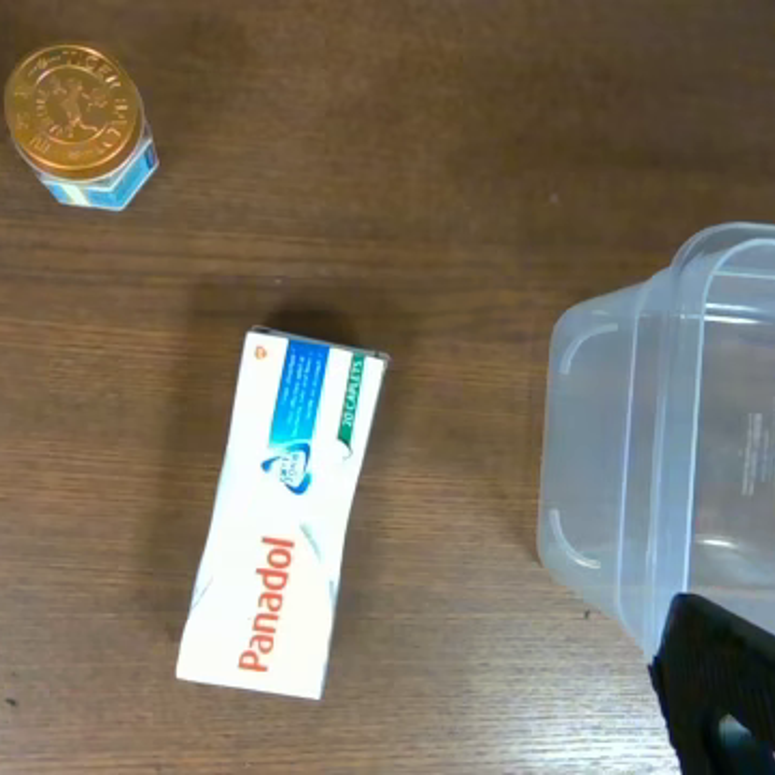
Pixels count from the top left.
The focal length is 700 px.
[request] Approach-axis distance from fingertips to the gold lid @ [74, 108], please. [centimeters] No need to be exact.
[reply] 15 centimeters
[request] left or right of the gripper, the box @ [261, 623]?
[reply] left
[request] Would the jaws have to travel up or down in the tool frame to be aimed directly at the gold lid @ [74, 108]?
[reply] up
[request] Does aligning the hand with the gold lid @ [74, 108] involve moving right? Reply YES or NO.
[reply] NO
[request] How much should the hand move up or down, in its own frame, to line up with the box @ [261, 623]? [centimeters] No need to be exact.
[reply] down by 10 centimeters
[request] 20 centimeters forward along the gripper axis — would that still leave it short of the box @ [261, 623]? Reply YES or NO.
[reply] NO
